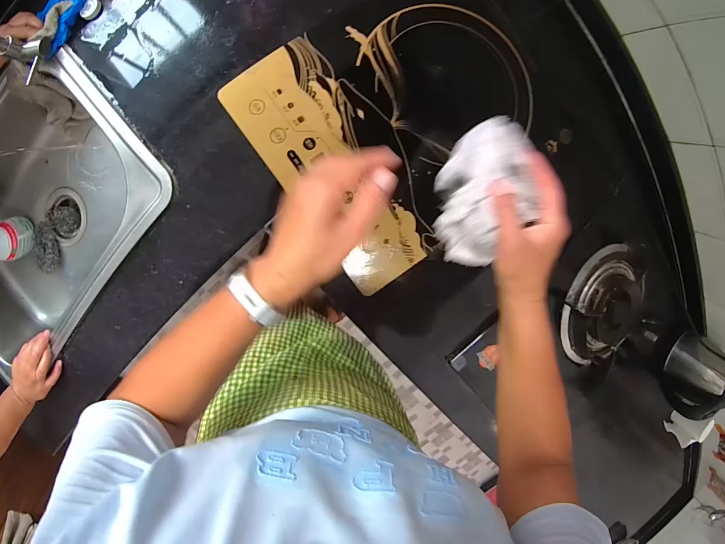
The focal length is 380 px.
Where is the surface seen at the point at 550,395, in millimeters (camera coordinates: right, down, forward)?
(180, 117, 312)

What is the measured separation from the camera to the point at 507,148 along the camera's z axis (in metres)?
0.30

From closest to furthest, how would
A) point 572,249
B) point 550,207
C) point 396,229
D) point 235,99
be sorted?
point 550,207 → point 235,99 → point 396,229 → point 572,249

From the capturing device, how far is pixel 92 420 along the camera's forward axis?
22.1 centimetres

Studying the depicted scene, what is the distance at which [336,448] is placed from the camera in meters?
0.26

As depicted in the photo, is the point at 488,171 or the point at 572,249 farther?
the point at 572,249

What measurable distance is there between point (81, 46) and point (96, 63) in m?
0.04

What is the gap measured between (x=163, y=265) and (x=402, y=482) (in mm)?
375

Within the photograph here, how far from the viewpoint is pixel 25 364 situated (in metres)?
0.38

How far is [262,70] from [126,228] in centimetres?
25.5

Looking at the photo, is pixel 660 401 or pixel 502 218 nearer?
pixel 502 218

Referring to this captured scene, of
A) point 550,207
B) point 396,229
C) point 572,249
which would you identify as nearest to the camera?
point 550,207

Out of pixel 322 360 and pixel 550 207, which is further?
pixel 322 360

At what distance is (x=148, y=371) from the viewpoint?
0.28m

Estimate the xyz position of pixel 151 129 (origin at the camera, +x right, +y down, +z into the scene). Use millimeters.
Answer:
(-254, -173, 375)

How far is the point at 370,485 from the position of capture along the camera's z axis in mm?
228

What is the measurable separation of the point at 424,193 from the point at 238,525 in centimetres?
36.4

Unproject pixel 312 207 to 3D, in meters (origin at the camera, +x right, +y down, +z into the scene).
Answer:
(-0.037, -0.048, 0.277)

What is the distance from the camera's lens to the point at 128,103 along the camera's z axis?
1.176 ft

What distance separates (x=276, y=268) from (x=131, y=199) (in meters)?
0.26

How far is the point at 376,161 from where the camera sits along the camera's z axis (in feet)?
0.96

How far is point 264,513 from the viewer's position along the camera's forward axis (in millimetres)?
180

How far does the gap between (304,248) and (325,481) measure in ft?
0.55
